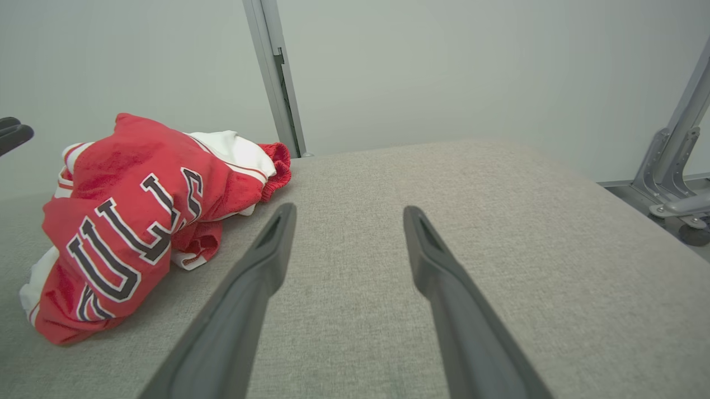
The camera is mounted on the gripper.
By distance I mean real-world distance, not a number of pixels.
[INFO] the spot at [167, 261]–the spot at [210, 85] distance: 557 mm
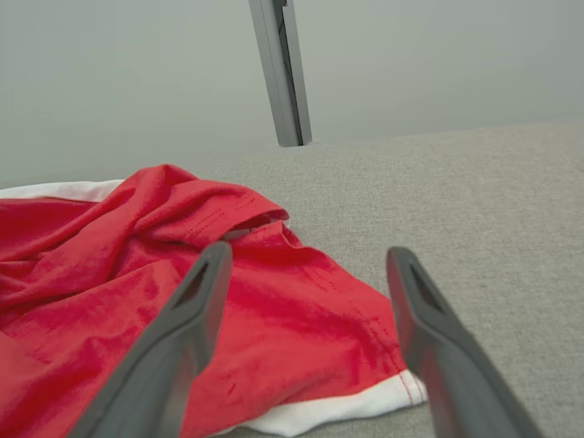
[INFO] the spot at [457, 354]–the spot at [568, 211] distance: 231 mm
